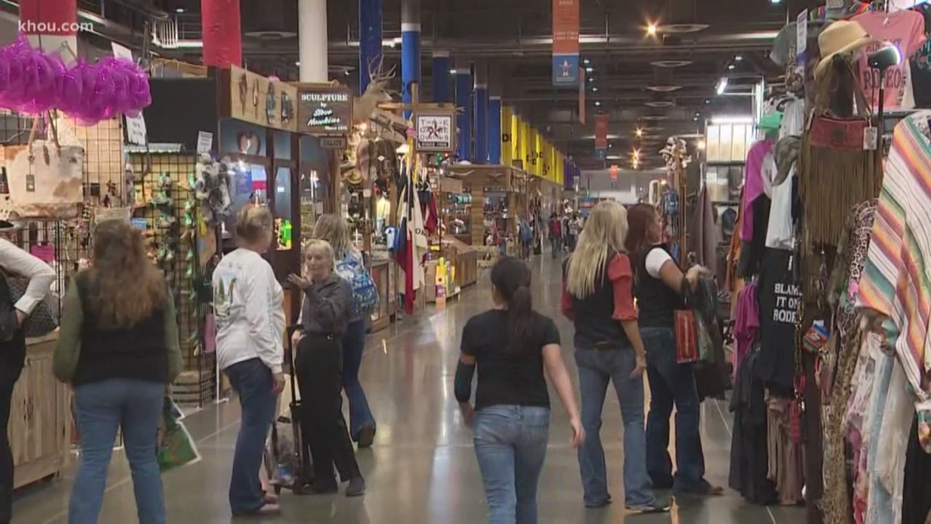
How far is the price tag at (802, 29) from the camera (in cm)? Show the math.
Edges: (802, 11), (800, 54)
True size ≈ 18.1 cm
Apparent size = √((802 − 800)² + (54 − 11)²) = 43 px
Focal length ≈ 1030 px
Depth = focal length × true size ÷ apparent size = 1030 × 18.1 ÷ 43 = 433.6 cm
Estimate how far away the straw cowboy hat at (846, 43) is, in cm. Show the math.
Edges: (814, 74), (872, 38)
True size ≈ 26.2 cm
Apparent size = √((872 − 814)² + (74 − 38)²) = 68 px
Depth = focal length × true size ÷ apparent size = 1030 × 26.2 ÷ 68 = 396.9 cm
